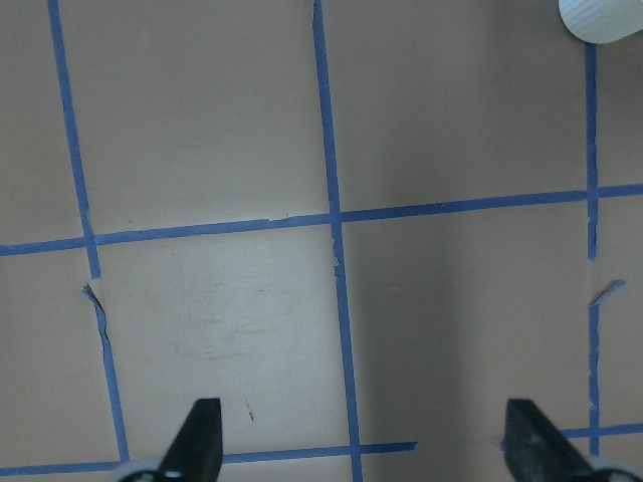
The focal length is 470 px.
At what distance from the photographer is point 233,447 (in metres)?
0.480

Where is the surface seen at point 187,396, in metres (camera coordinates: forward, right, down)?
(0.473, -0.139, 0.156)

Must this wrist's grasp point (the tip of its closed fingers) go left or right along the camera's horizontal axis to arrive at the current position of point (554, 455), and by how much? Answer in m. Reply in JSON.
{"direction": "right", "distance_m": 0.044}

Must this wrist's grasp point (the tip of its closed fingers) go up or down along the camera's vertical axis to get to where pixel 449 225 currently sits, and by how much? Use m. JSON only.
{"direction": "up", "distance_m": 0.074}

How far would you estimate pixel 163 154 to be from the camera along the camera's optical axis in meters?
0.439

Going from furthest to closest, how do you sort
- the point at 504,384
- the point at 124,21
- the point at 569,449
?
the point at 504,384, the point at 124,21, the point at 569,449

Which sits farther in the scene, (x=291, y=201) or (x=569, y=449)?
(x=291, y=201)

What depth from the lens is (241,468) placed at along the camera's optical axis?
48.3 cm

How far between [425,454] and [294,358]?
16.6 centimetres

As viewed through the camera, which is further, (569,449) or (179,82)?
(179,82)

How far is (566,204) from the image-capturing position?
435mm

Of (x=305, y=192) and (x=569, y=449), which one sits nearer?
(x=569, y=449)

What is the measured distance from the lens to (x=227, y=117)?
0.432 metres

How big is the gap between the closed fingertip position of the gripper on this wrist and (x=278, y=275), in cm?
29.9

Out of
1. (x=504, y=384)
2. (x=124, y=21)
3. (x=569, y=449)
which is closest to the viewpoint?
(x=569, y=449)

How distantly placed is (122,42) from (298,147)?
187mm

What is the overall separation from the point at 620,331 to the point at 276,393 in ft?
1.122

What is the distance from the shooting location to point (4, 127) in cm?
43.9

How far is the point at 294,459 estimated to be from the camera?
1.575 ft

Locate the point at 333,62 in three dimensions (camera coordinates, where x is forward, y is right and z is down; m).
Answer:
(0.423, 0.008, -0.164)

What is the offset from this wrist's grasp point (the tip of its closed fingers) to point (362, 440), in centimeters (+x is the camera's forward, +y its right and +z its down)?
(31.4, 2.6, 14.4)

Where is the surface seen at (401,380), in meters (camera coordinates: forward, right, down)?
(0.464, 0.077, 0.137)

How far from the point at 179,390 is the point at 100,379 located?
8.1 centimetres

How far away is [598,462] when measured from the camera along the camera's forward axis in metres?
0.470

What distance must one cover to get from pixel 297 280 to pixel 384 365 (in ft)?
0.395

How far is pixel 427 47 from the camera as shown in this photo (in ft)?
1.372

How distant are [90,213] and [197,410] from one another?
14.67 inches
